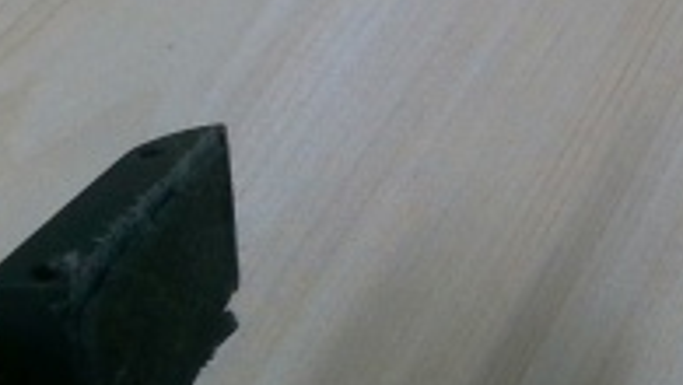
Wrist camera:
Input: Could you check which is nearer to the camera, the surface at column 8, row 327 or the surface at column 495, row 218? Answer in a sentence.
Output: The surface at column 8, row 327 is nearer the lens.
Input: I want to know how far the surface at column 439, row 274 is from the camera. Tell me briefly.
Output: 5.6in or so.
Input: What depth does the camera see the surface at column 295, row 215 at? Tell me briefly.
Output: Maybe 5.8in.
